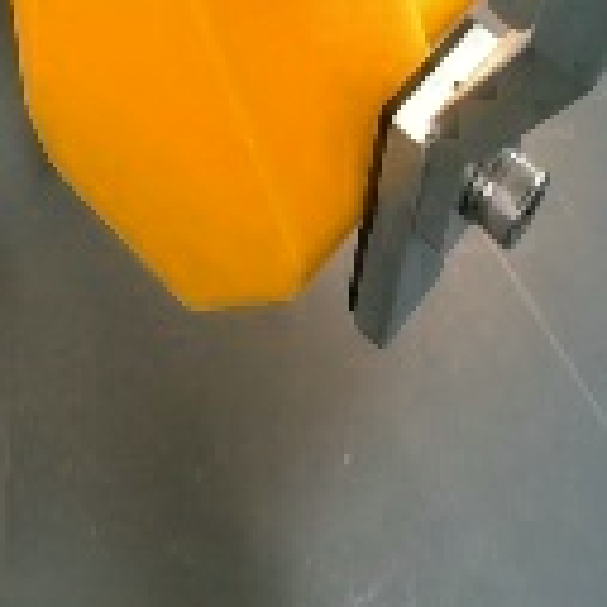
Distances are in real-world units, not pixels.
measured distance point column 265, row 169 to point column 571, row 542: 15 centimetres
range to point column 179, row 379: 23 centimetres
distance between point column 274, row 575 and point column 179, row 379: 5 centimetres
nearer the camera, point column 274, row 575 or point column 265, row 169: point column 265, row 169
